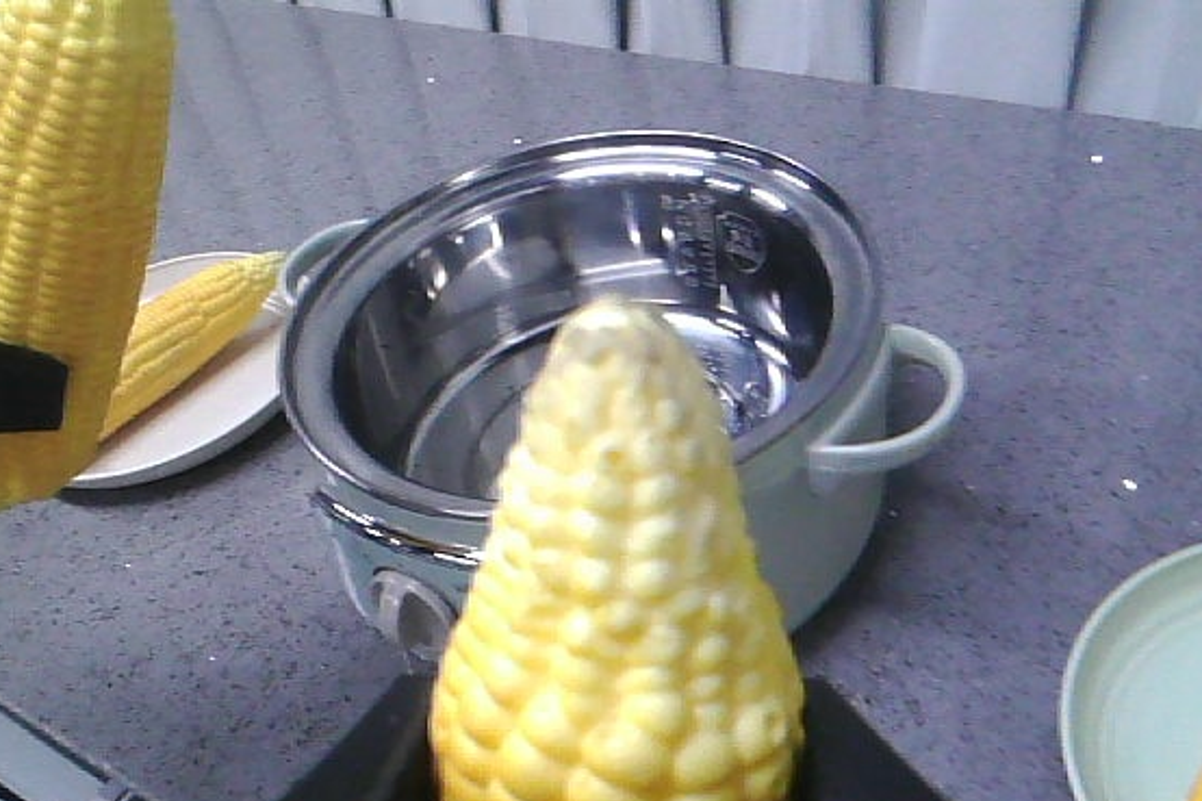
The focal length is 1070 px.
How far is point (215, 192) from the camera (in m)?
0.812
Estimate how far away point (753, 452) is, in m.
0.346
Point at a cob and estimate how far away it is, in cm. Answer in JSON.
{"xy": [619, 695], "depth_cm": 9.0}
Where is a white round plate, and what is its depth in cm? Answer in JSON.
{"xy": [228, 400], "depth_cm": 61.4}
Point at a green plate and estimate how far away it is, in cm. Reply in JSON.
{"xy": [1168, 652], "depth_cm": 40.3}
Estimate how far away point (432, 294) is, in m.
0.497
